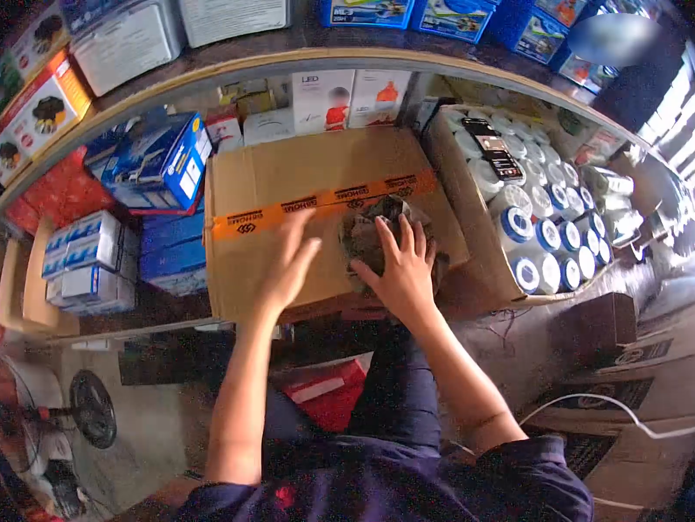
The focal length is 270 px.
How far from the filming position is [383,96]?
442 mm

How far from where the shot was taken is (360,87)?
16.02 inches

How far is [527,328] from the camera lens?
1076 millimetres

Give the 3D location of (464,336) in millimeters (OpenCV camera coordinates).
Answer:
(506, 322, 1048)

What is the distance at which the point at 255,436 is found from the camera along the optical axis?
0.286 metres

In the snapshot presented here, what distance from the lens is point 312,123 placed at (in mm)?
465

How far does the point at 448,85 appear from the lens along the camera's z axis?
18.74 inches

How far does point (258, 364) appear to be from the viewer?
11.82 inches

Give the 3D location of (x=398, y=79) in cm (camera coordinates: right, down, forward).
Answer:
(9.2, -33.7, 40.5)

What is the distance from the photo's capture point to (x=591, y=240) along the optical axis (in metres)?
0.405

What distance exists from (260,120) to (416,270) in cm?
45.2

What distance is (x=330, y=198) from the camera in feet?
1.539

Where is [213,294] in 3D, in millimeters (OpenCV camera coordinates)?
(-203, 49, 367)
